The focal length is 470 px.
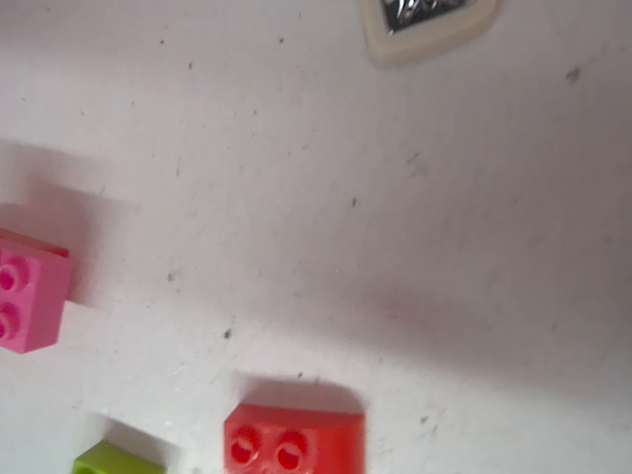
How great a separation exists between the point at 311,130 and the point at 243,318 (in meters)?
0.07

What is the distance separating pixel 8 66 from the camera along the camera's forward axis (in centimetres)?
19.2

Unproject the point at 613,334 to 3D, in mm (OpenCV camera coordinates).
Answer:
(93, 30, 165)

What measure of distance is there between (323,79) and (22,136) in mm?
130

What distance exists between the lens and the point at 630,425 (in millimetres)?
163

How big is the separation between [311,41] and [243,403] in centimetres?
12.9

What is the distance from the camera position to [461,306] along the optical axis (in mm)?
170

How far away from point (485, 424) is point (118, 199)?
0.517ft

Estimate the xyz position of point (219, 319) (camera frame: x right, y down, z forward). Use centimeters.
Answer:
(-3.8, 3.0, 17.9)

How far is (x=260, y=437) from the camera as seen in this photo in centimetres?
15.7

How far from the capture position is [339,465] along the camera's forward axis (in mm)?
158

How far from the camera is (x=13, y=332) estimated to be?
0.489 feet

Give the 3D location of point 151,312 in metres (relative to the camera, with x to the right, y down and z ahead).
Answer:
(-0.067, 0.029, 0.181)

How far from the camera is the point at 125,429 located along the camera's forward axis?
181 mm

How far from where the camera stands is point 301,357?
0.574 feet

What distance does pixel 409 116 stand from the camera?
0.17 meters

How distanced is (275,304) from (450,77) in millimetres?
95

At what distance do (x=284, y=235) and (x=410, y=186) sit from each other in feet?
0.15

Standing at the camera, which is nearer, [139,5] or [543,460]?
[543,460]
